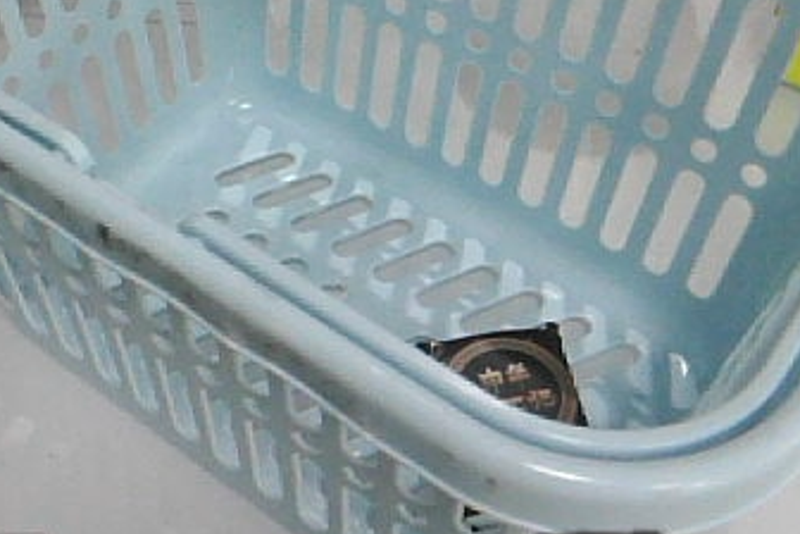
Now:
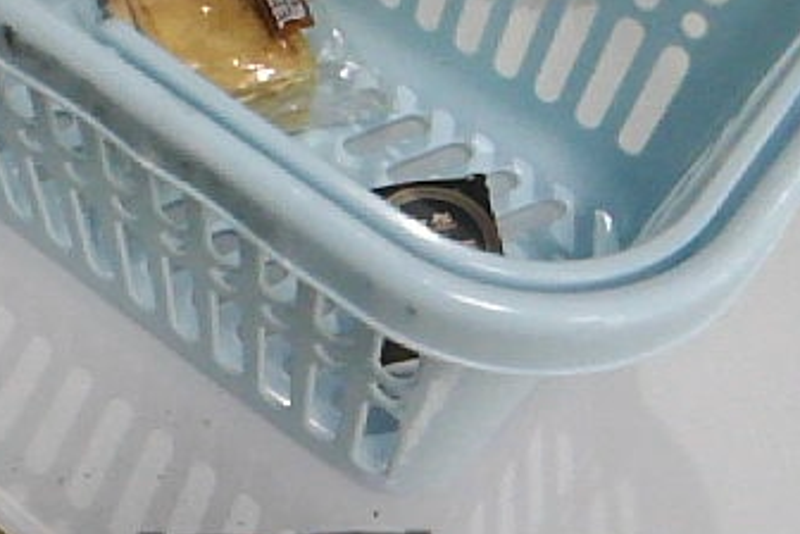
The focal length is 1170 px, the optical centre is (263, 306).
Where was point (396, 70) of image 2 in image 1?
[464, 222]
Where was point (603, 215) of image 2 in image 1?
[678, 359]
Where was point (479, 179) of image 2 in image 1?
[552, 328]
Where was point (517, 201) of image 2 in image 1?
[591, 347]
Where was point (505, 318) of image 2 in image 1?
[584, 487]
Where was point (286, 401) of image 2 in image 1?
out of view
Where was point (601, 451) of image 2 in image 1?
out of view
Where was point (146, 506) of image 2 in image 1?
out of view
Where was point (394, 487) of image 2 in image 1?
out of view
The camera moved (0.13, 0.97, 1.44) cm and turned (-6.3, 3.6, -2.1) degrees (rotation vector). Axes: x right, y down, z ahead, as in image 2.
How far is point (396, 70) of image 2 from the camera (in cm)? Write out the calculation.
Match in image 1: (464, 222)
Lens distortion: small
Corrected for the turn = (464, 222) rotated by (6.3, -3.6, 2.1) degrees = (397, 99)
Parallax in y = 99 - 70 = 29 px
Pixels from centre = 99 - 306 = -207 px
Depth = (focal length · move down - pixels from centre · move ahead) / parallax = (1170 · 0.97 - (-207) · 1.44) / 29 = (1134.9 - (-298.08)) / 29 = 1432.98 / 29 = 49.4 cm
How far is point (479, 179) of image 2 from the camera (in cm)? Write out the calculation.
Match in image 1: (552, 328)
Lens distortion: small
Corrected for the turn = (552, 328) rotated by (6.3, -3.6, 2.1) degrees = (477, 209)
Parallax in y = 209 - 179 = 30 px
Pixels from centre = 209 - 306 = -97 px
Depth = (focal length · move down - pixels from centre · move ahead) / parallax = (1170 · 0.97 - (-97) · 1.44) / 30 = (1134.9 - (-139.68)) / 30 = 1274.58 / 30 = 42.5 cm
